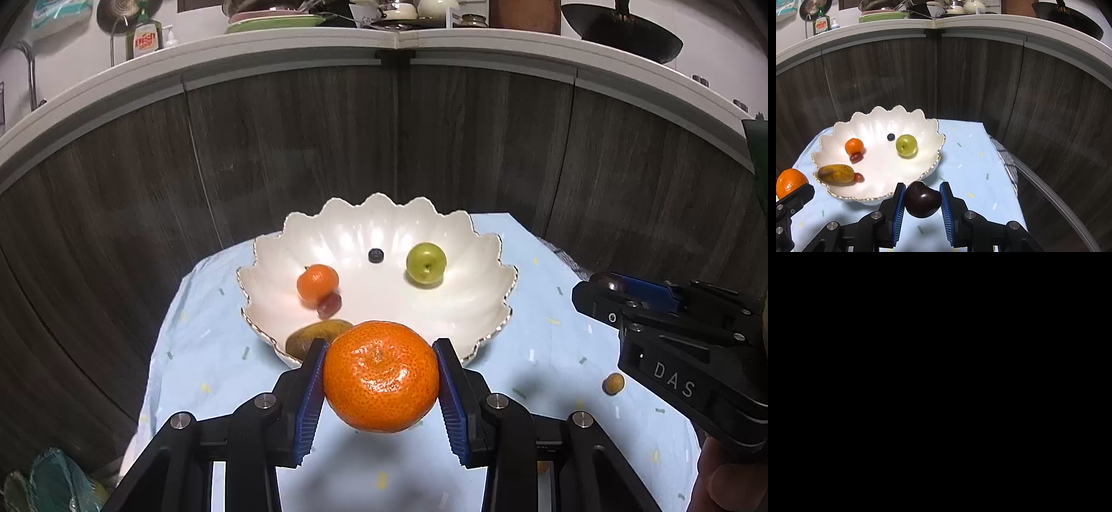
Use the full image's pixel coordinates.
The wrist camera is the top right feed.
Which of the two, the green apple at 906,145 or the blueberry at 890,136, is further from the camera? the blueberry
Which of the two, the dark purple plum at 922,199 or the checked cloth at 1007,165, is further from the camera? the checked cloth
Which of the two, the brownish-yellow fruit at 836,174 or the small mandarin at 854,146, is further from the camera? the small mandarin
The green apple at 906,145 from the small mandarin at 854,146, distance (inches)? 4.8 in
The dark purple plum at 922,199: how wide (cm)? 2.8 cm
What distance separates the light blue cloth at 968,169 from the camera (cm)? 30.4 cm
